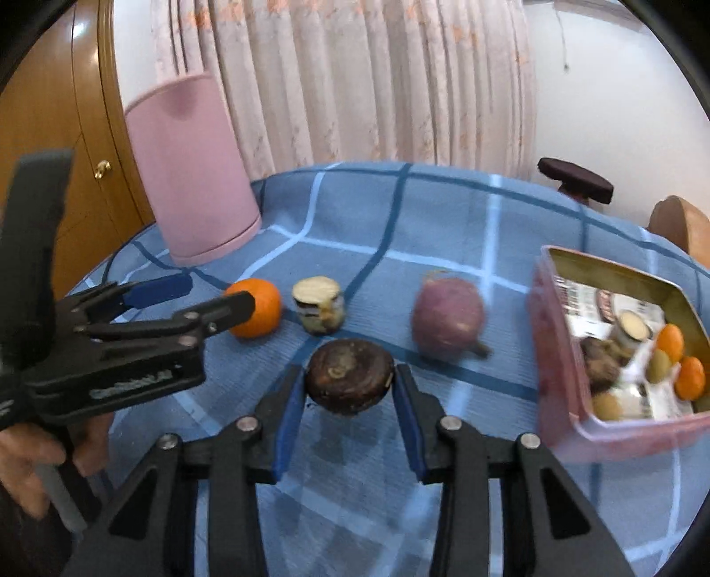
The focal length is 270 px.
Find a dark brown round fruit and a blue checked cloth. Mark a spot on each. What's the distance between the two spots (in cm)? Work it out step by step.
Dark brown round fruit: at (349, 373), depth ≈ 10.8 cm
Blue checked cloth: at (349, 509), depth ≈ 10.3 cm
Gap in the image plane ≈ 7.0 cm
Depth gap = 10.8 − 10.3 = 0.5 cm
Total distance = √(gap in the image plane² + depth gap²) = √(7.0² + 0.5²) = 7.0 cm
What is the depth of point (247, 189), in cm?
31.0
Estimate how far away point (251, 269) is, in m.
0.26
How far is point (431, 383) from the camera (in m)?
0.15
